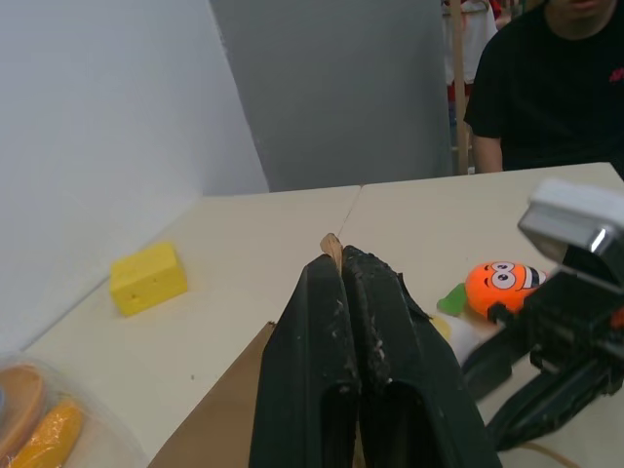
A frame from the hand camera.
What's the distance from my viewpoint to the carrot at [500, 286]? Use a full sentence.
Answer:
In camera coordinates, the carrot at [500, 286] has a depth of 35.9 centimetres.
If I'm looking through this camera, how far away is the spot at pixel [504, 53]? Use a full sentence.
Answer:
From where the picture was taken, the spot at pixel [504, 53] is about 89.5 centimetres away.
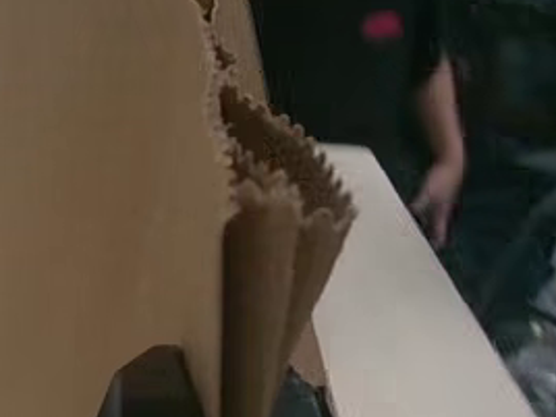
What's the distance from my viewpoint to the spot at pixel [405, 212]? Use a full sentence.
Answer:
In camera coordinates, the spot at pixel [405, 212] has a depth of 57.0 centimetres.
If I'm looking through this camera, how far away is the spot at pixel [430, 281]? Use a full sentence.
Answer:
From where the picture was taken, the spot at pixel [430, 281] is about 48.2 centimetres away.
